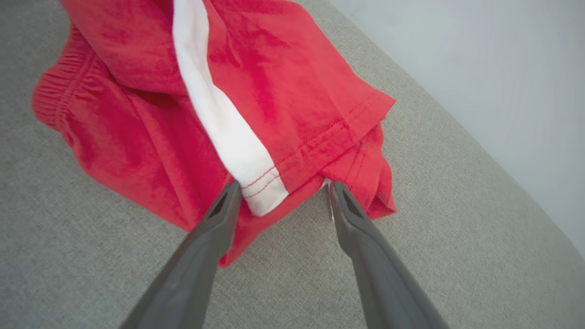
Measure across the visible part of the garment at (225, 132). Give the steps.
True size ~ 19.3 cm
Endpoints: (61, 132), (382, 132)
Size in pixels = 382 - 61 = 321 px
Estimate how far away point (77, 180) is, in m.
0.119
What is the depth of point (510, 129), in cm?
36.9
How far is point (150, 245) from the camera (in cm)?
12.0
